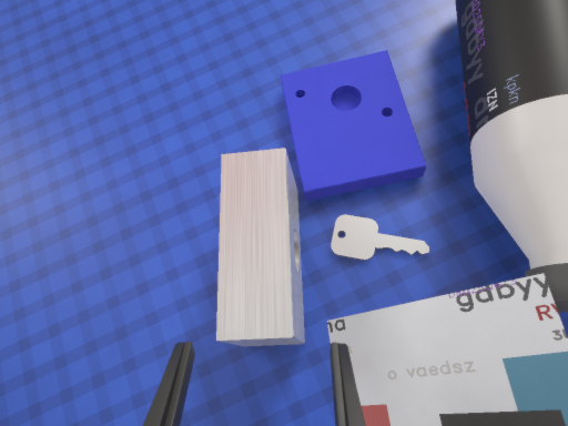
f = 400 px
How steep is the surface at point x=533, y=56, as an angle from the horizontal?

Approximately 27 deg.

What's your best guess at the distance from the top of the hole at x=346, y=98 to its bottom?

Approximately 0.007 m.

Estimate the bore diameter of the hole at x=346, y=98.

Approximately 0.016 m.

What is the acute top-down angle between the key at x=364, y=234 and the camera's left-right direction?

Approximately 13 deg.

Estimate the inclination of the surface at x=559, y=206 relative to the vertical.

Approximately 54 deg.

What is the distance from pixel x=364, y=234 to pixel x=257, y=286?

Approximately 0.068 m.

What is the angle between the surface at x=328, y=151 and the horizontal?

Approximately 0 deg.

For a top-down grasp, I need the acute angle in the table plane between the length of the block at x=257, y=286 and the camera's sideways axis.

Approximately 88 deg.

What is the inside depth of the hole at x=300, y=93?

Approximately 0.006 m.

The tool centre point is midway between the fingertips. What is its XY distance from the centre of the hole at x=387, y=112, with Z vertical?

Approximately 0.129 m.

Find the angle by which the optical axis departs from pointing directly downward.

Approximately 23 deg.

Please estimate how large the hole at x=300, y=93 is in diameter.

Approximately 0.005 m.

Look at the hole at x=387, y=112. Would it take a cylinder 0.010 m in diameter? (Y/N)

N.

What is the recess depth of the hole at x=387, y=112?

Approximately 0.006 m.

